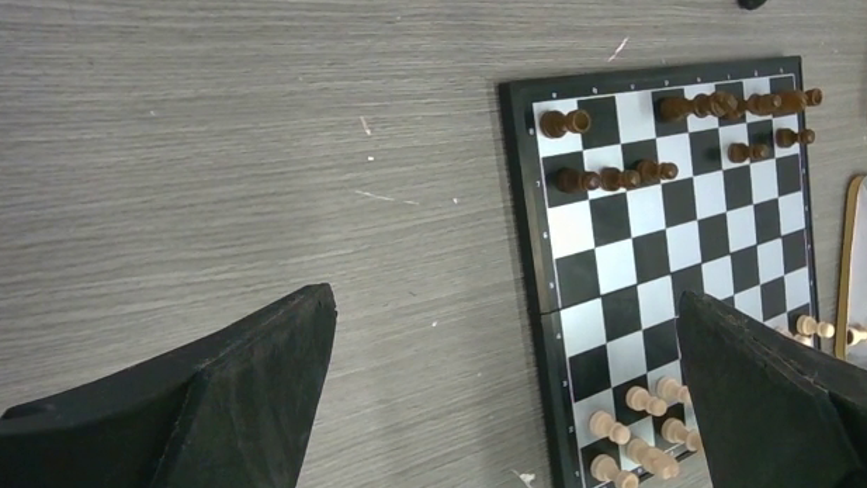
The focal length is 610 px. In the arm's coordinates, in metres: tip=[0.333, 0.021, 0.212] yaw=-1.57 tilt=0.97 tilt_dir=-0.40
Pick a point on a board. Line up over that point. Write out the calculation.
Board: pixel (706, 232)
Where the gripper would land: (321, 254)
Gap right in the picture ≈ 0.273 m
Gap up in the picture ≈ 0.010 m
Picture right, in the arm's axes = (cos(yaw), sin(yaw)) = (cos(-1.57), sin(-1.57)) = (0.001, -1.000)
Picture up, in the arm's axes = (-sin(yaw), cos(yaw)) = (1.000, 0.001)
Move = gap right × picture right + gap up × picture up = 0.273 × (0.001, -1.000) + 0.010 × (1.000, 0.001) = (0.010, -0.273) m
Target = tip + move = (0.333, 0.021) + (0.010, -0.273) = (0.343, -0.252) m
Length of the move = √(0.010² + (-0.273)²) = 0.273 m
Already lined up (within 0.02 m)? 0.273 ≥ 0.02, so no
